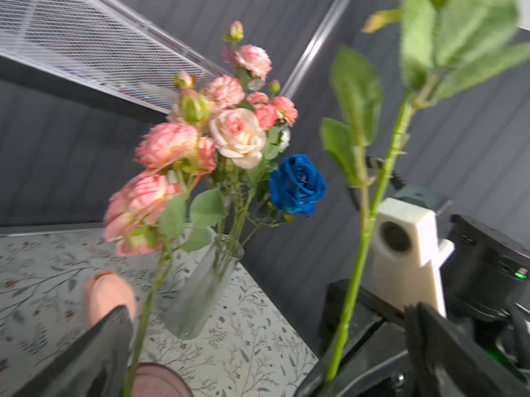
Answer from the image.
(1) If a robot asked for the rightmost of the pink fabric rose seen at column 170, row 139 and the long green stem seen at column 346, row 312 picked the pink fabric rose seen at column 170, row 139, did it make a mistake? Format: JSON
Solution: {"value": "yes"}
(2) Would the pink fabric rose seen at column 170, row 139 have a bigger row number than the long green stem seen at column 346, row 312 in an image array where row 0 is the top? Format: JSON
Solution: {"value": "no"}
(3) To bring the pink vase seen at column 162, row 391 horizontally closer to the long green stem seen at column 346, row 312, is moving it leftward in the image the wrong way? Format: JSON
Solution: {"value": "yes"}
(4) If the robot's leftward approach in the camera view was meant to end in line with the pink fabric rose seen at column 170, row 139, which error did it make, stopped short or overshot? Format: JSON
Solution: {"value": "stopped short"}
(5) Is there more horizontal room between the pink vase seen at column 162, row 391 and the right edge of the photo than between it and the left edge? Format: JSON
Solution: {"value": "yes"}
